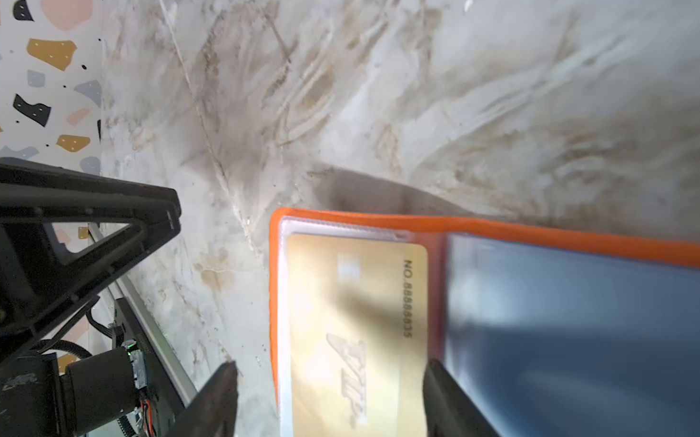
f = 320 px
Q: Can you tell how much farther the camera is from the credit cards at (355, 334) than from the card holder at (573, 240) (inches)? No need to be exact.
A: ~1 inch
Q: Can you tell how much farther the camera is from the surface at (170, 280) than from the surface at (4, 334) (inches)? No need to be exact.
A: ~7 inches
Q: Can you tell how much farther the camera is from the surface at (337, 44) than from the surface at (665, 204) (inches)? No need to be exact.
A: ~2 inches
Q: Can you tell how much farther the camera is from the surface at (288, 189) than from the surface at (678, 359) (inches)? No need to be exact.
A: ~4 inches
